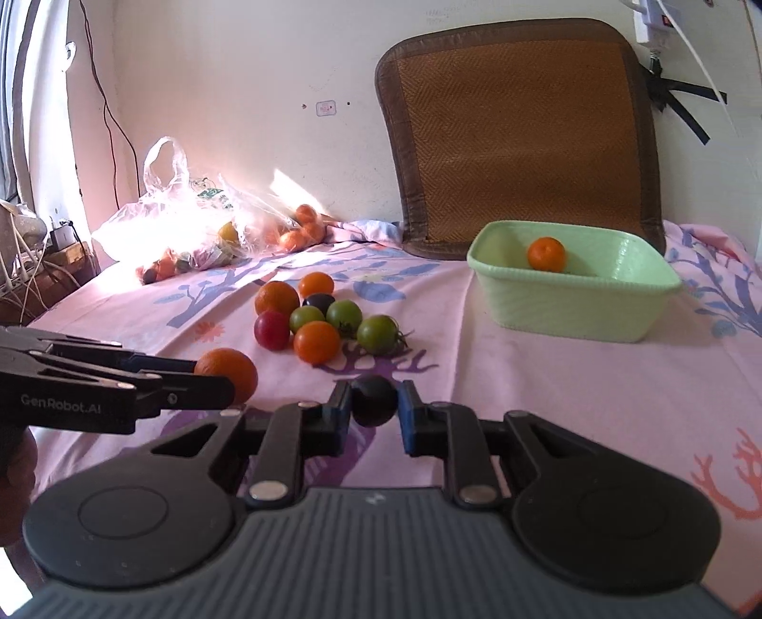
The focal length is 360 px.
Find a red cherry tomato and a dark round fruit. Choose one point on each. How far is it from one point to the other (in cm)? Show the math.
Red cherry tomato: pixel (271, 327), depth: about 26.4 cm
Dark round fruit: pixel (374, 396), depth: about 13.9 cm
Difference in the image plane: about 8.1 cm
Depth difference = 26.4 - 13.9 = 12.5 cm
Distance = sqrt(difference in the image plane^2 + depth difference^2) = sqrt(8.1^2 + 12.5^2) = 14.9 cm
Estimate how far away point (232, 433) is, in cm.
7.9
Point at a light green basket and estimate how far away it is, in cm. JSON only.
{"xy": [615, 289], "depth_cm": 19.5}
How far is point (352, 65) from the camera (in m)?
0.448
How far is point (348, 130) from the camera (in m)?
0.502
